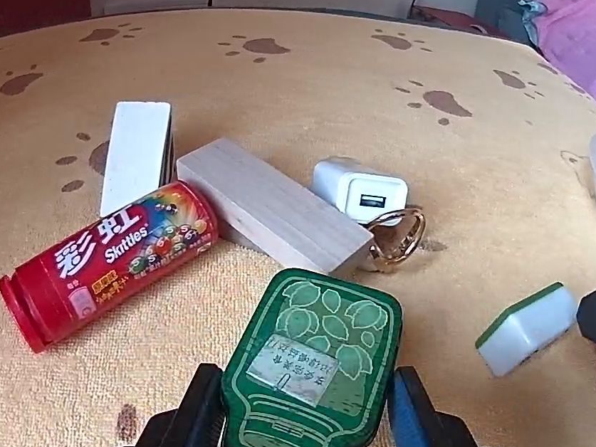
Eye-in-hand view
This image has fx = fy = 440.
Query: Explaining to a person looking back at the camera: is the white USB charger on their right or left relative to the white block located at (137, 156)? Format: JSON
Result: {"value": "left"}
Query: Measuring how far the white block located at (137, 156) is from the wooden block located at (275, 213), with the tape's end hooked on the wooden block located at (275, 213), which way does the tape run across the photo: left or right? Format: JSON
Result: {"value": "left"}
